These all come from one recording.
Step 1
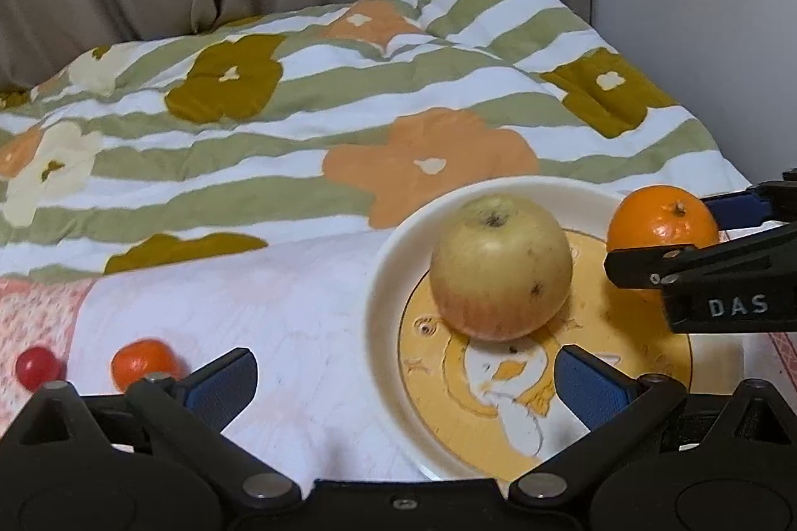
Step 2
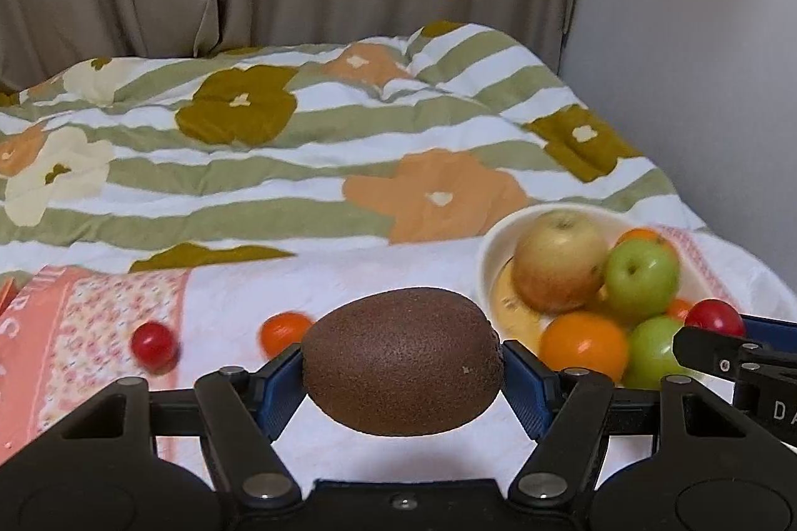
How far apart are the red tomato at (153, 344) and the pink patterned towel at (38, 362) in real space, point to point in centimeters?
11.0 cm
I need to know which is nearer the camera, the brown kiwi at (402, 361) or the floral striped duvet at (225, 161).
the brown kiwi
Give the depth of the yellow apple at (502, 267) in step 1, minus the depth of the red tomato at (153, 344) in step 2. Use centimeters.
-6.4 cm
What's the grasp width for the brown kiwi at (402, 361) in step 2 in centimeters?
5.8 cm
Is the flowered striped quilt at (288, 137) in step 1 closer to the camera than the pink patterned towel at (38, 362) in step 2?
no
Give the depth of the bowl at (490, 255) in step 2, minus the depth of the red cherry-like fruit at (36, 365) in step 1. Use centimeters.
12.0 cm
